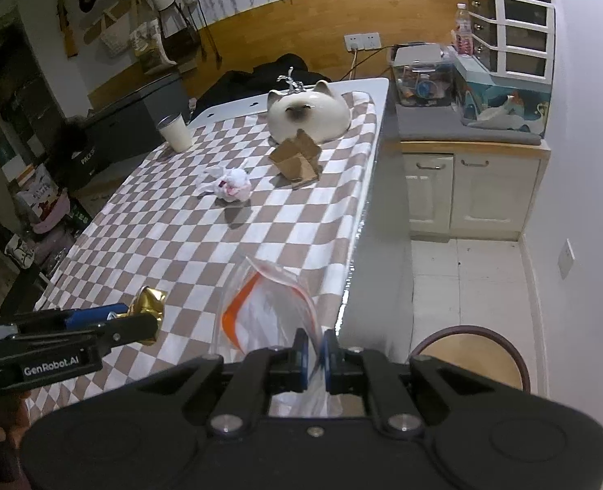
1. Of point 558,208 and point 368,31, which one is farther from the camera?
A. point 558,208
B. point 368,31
B.
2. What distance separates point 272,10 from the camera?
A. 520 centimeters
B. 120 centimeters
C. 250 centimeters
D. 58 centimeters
B.
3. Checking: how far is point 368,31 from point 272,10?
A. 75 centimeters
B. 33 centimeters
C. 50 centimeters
C.
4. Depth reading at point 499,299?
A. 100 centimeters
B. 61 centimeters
A.
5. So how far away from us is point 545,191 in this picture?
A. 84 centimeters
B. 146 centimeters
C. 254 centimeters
A.
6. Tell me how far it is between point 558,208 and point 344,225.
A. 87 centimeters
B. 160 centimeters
A.
